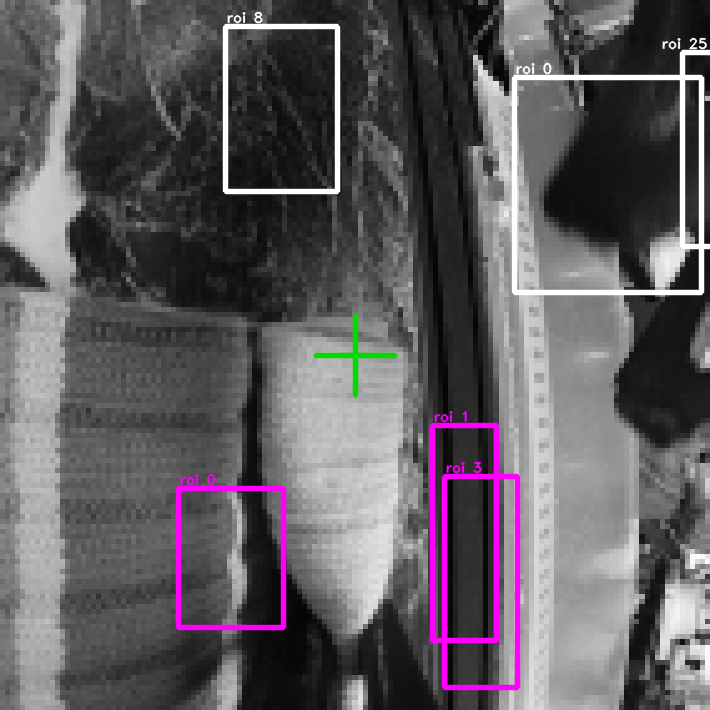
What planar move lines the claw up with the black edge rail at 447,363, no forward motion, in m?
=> 0.035 m to the right, 0.010 m up
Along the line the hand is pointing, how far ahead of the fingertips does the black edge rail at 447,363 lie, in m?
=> ~0.094 m
